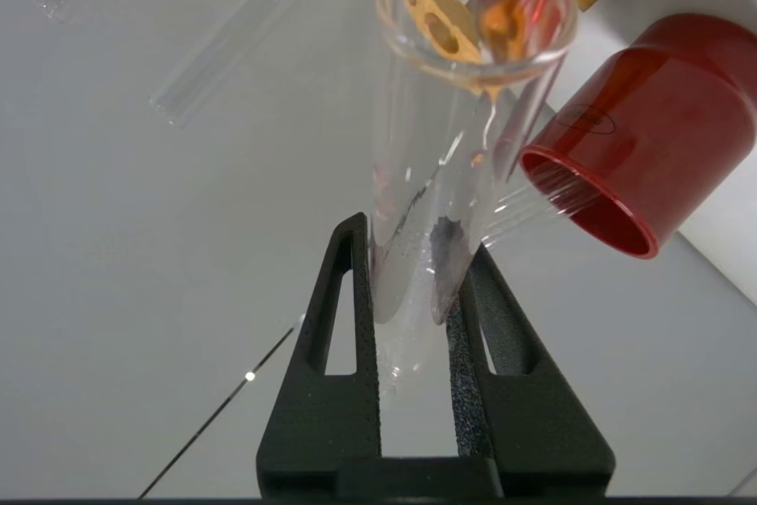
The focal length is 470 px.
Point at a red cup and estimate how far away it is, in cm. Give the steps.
Pixel: (651, 133)
Opposite edges: (600, 68), (721, 181)
Apparent span = sqrt((721 - 600)**2 + (181 - 68)**2) = 166 px
True span ~ 7.4 cm
Distance = focal length * true span / apparent span = 470 * 7.4 / 166 = 21.0 cm
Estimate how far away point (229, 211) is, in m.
0.424
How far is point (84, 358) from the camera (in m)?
0.445
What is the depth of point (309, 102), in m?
0.409
